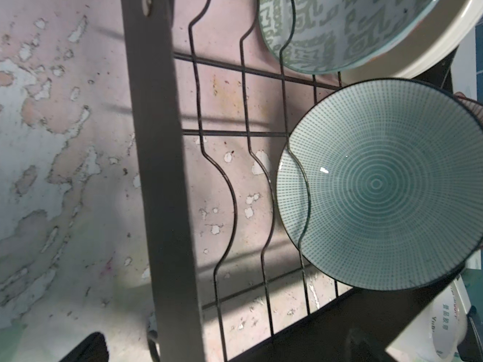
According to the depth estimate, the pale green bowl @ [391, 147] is 6.4 inches from the camera.
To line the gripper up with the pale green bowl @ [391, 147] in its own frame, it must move 1.7 inches up.
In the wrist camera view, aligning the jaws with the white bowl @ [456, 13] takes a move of 5.3 inches right and 4.5 inches up.
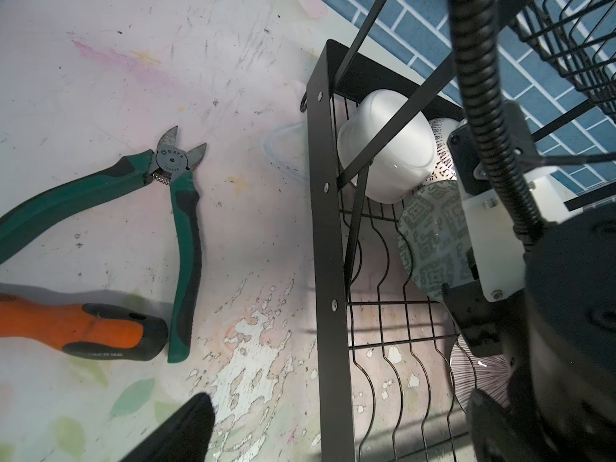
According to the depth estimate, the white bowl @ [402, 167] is 10.1 inches from the camera.
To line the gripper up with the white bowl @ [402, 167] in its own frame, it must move 1.7 inches up.
